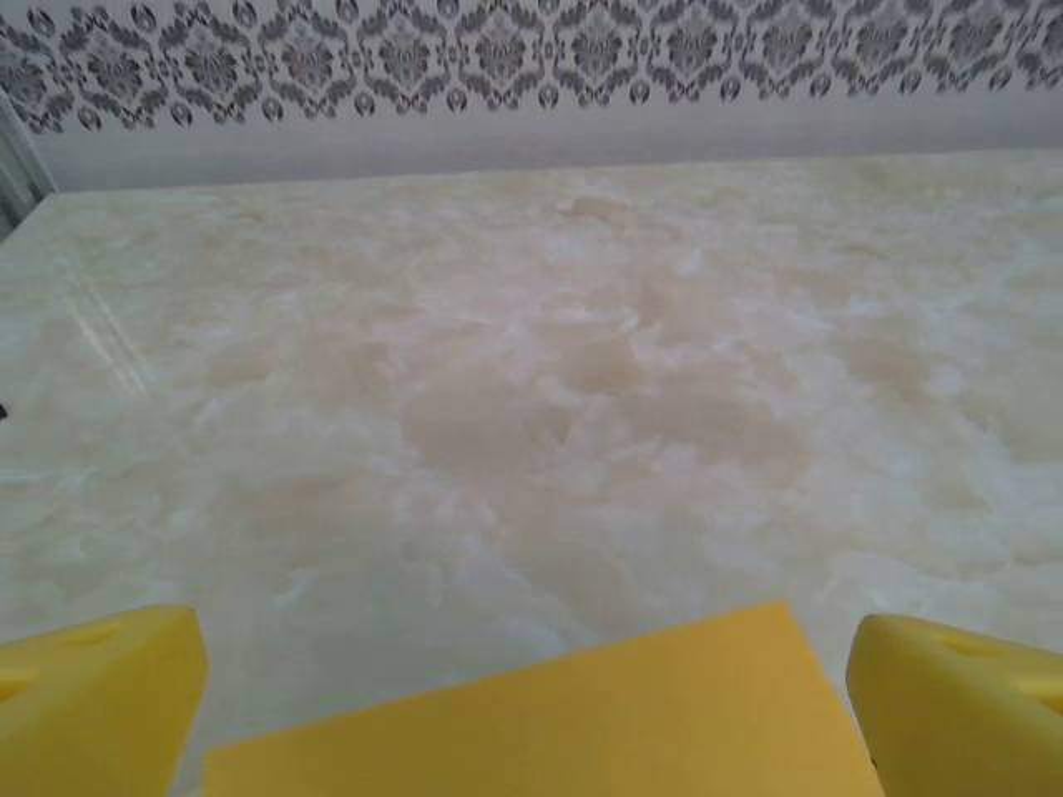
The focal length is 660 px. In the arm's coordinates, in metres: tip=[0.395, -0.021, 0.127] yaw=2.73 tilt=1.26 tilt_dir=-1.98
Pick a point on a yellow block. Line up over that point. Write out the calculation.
Yellow block: at (721, 706)
Where the gripper would land: below the image
Offset right in the image ≈ 0.062 m
Offset up in the image ≈ 0.036 m
Image right, in the arm's axes = (cos(yaw), sin(yaw)) = (cos(2.73), sin(2.73)) = (-0.916, 0.400)
Image up, in the arm's axes = (-sin(yaw), cos(yaw)) = (-0.400, -0.916)
Move = offset right * image right + offset up * image up = 0.062 * (-0.916, 0.400) + 0.036 * (-0.400, -0.916) = (-0.071, -0.008) m
Target = tip + move = (0.395, -0.021) + (-0.071, -0.008) = (0.324, -0.029) m
Length of the move = sqrt((-0.071)^2 + (-0.008)^2) = 0.071 m
Already lined up (within 0.02 m)? 0.071 >= 0.02, so no
